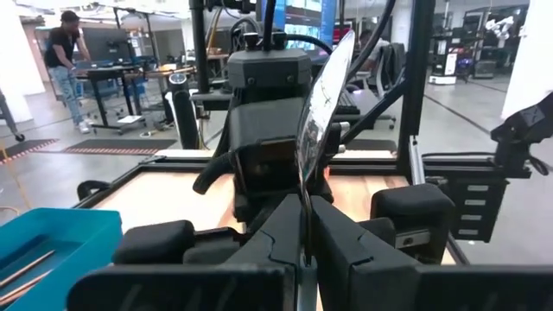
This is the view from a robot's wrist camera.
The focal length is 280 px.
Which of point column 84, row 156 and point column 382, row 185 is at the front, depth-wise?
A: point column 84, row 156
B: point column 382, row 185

B

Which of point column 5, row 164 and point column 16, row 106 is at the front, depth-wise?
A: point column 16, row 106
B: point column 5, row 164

B

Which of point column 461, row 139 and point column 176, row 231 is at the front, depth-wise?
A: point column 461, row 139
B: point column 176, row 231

B

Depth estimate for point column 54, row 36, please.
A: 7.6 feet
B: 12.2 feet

B

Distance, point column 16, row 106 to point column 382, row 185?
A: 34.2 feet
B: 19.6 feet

B

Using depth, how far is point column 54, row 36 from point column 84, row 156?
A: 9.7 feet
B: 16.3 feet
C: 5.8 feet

C

